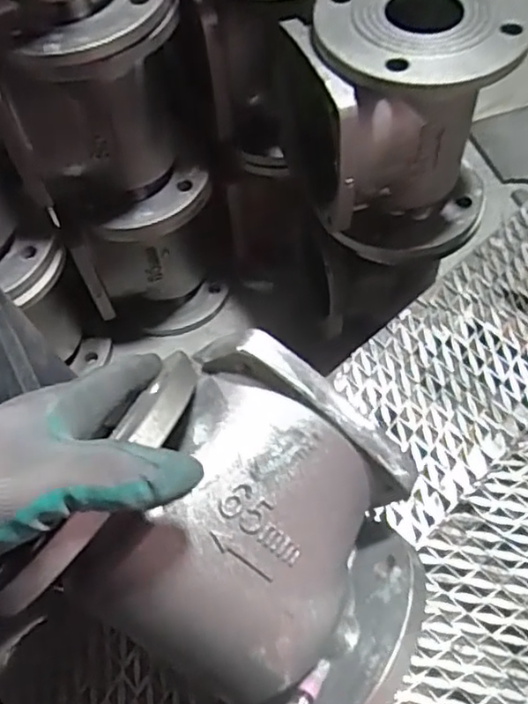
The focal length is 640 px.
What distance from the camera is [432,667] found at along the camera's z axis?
466mm

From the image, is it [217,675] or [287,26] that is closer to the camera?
[217,675]

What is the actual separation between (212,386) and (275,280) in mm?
576

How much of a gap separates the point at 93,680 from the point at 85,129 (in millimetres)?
512

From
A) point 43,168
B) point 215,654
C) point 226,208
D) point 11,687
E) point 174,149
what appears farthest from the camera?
point 226,208

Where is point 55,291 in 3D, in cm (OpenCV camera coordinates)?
(-25.0, -7.1, 78.8)

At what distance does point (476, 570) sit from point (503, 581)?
0.02 meters

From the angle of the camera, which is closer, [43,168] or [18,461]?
[18,461]

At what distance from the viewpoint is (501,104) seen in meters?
1.21

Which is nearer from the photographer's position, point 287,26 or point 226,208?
point 287,26

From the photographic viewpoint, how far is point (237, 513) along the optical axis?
336 mm

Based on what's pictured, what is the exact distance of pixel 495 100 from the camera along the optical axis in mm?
1214

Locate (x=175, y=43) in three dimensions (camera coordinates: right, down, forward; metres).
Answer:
(-0.086, -0.298, 0.662)

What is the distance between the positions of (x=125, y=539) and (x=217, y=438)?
7.2cm

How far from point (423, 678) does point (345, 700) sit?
0.16 meters

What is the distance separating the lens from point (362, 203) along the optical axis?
0.71 metres

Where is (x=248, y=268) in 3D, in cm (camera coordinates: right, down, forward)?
(-2.2, -11.7, 93.2)

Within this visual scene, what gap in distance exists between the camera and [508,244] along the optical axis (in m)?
0.69

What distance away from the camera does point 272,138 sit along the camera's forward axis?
78.0 cm

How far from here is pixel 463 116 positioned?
0.60 metres

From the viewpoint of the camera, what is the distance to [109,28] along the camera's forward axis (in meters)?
0.59

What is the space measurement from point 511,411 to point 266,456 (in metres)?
0.33

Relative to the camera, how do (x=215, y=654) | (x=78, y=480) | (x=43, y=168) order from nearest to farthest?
(x=78, y=480) < (x=215, y=654) < (x=43, y=168)
